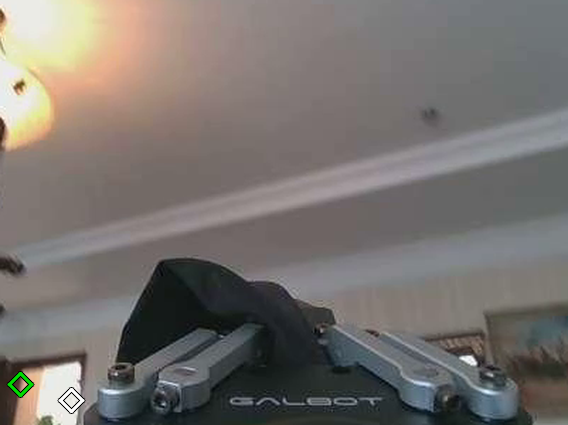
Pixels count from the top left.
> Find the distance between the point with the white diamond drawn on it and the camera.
Approximately 4.44m.
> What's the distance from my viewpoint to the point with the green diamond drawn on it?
Approximately 4.58m.
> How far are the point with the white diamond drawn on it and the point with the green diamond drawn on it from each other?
Approximately 0.52m.
